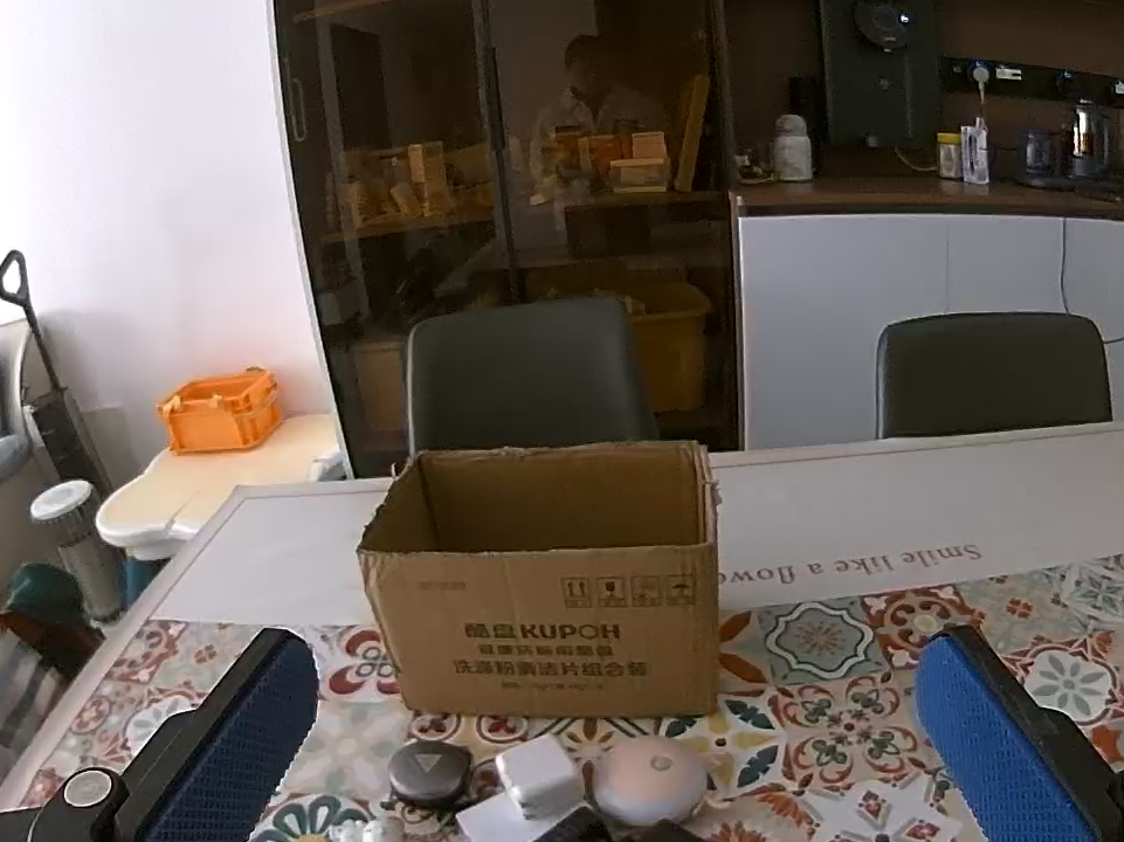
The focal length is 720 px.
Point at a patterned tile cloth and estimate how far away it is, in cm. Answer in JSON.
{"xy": [836, 802], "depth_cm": 40.3}
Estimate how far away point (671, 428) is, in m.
1.542
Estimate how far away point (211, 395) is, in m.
1.691
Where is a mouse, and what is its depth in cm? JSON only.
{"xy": [648, 781], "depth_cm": 40.3}
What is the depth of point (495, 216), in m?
1.347
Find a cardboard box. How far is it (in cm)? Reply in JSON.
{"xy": [550, 581], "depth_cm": 43.5}
